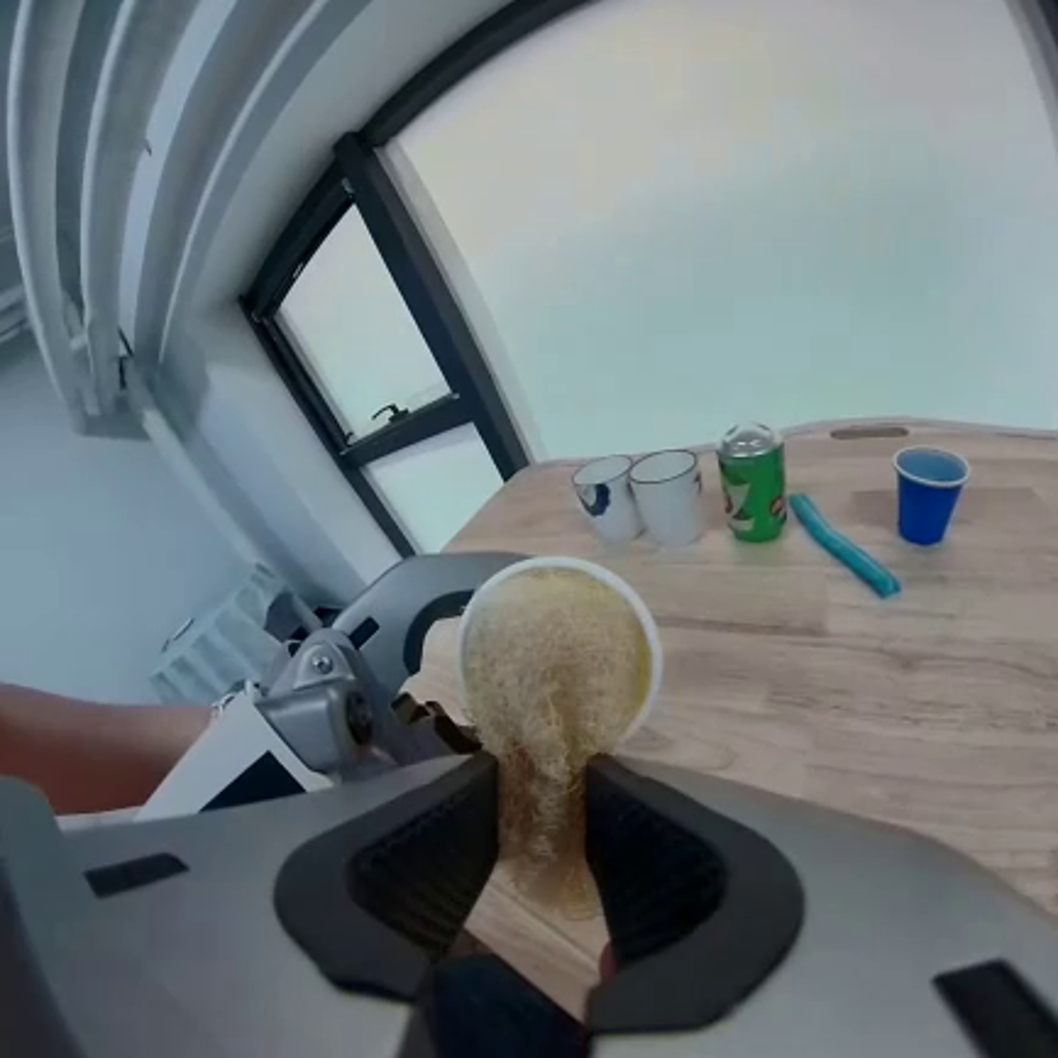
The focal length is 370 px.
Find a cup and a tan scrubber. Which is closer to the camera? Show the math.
Cup: at (665, 480), depth ~ 35.5 cm
Tan scrubber: at (555, 648), depth ~ 10.4 cm
Comparison: 10.4 < 35.5
Answer: tan scrubber
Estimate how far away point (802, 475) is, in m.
0.419
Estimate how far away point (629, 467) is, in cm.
40.9
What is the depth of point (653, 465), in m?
0.403
